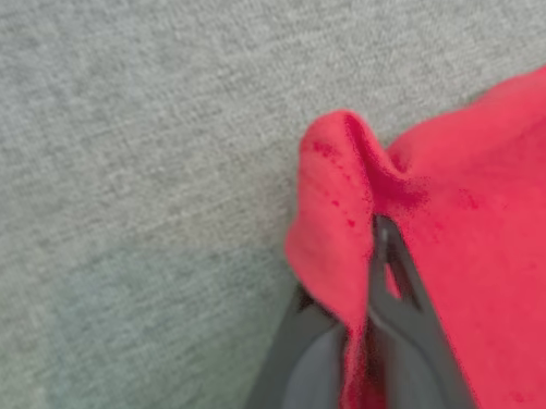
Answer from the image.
Need depth of pixel (356, 259) from the camera. Answer in millimetres.
Around 86 millimetres.
What's the camera's distance to pixel (303, 171), in millimetres?
Around 96 millimetres.
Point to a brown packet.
Brown packet not found.
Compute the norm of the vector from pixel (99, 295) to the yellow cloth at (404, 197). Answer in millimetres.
Yellow cloth not found.
distance from pixel (399, 164) to the garment at (344, 187), in millimetres?
Around 17 millimetres.
